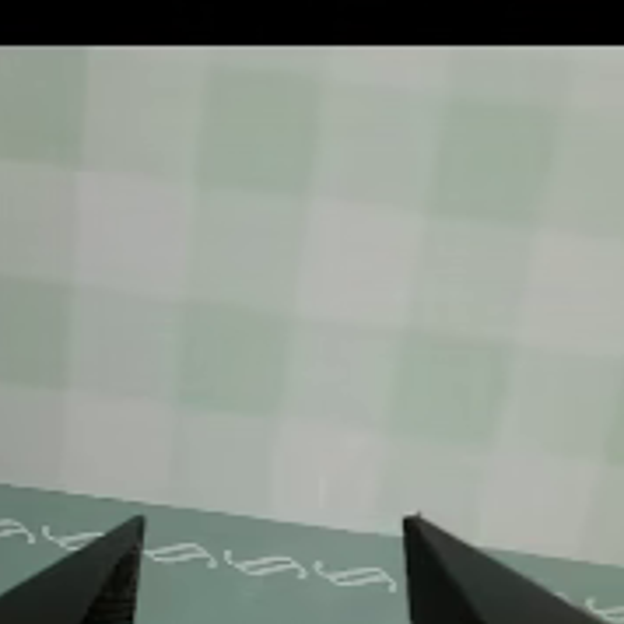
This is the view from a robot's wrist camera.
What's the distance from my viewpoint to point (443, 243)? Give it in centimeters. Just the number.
29.3
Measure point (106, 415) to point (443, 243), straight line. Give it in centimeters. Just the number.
13.9
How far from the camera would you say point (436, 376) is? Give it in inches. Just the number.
11.8
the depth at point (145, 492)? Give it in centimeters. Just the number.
30.3
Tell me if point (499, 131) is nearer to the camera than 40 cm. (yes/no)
yes
